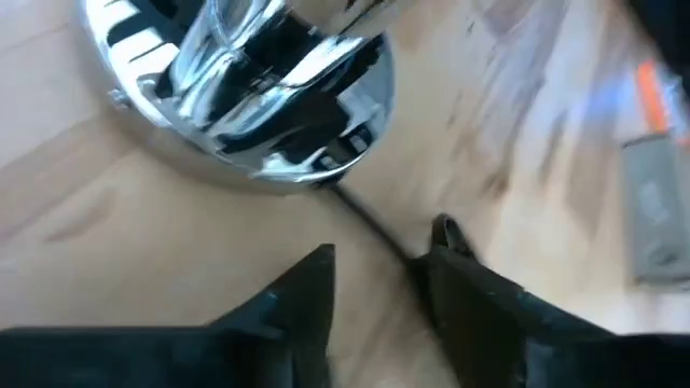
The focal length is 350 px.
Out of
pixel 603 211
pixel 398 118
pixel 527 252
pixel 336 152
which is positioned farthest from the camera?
pixel 603 211

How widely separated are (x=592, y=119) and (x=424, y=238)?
0.225 metres

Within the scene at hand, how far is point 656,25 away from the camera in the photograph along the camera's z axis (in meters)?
0.417

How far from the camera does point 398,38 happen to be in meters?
0.174

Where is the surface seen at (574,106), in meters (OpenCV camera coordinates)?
(0.175, -0.071, 0.267)

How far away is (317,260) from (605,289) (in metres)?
0.226

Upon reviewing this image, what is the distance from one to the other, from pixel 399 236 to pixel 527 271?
0.088m

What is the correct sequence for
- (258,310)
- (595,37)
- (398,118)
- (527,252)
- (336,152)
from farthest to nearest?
(595,37), (527,252), (398,118), (336,152), (258,310)

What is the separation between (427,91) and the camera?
17.6cm

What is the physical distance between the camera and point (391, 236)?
0.142 metres

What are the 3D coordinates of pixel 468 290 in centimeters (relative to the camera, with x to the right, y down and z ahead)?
(2.7, 2.0, 7.7)

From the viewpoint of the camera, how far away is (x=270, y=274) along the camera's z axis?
112mm

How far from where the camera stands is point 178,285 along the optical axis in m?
0.097

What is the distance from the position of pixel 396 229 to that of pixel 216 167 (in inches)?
2.93

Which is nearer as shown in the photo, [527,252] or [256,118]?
[256,118]

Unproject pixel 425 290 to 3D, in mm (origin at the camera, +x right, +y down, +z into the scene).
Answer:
(32, 38, 143)

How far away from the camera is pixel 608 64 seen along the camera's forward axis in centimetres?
33.2

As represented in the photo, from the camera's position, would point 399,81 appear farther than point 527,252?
No

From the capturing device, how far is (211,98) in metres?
0.096

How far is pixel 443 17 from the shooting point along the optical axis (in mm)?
200

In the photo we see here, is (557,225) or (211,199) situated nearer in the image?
(211,199)

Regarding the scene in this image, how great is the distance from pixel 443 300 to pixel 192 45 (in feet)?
0.317

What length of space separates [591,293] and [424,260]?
0.143 metres
